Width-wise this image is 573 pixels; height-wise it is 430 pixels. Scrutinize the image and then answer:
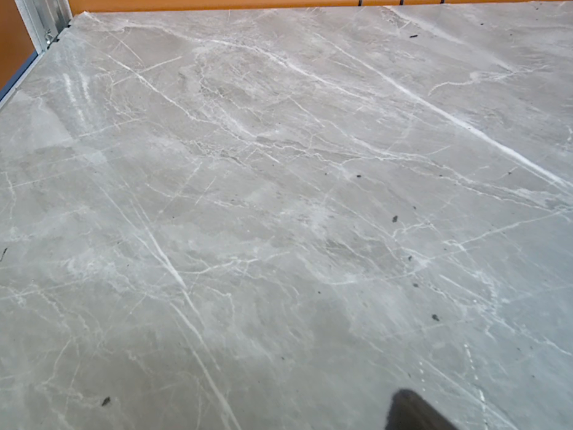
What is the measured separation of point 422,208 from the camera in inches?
9.64

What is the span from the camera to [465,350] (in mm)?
199

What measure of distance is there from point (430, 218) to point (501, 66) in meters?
0.154

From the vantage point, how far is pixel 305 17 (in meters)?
0.380

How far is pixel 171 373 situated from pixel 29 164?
7.00 inches

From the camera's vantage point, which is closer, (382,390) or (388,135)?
(382,390)

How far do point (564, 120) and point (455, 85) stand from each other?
63 millimetres

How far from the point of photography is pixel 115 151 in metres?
0.268

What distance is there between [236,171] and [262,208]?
0.033 meters

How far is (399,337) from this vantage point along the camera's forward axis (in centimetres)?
20.0

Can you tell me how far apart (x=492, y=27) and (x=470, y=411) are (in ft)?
0.952

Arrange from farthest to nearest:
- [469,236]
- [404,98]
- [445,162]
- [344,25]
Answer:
[344,25] > [404,98] > [445,162] > [469,236]

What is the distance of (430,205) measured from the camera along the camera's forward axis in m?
0.247

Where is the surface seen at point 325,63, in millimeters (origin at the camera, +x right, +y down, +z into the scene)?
(28, -113, 334)

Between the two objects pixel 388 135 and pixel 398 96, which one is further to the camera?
pixel 398 96

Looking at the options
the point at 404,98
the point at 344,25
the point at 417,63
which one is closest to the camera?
the point at 404,98

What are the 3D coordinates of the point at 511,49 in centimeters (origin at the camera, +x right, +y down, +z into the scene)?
(16.0, -11.6, 34.2)

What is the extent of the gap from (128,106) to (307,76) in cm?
14.0

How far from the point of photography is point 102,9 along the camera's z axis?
16.84 inches

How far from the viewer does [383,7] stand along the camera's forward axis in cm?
38.6

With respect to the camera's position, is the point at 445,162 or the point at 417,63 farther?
the point at 417,63

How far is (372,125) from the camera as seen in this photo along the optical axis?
28.8 centimetres

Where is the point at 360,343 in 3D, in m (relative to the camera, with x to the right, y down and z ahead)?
(0.029, 0.051, 0.197)
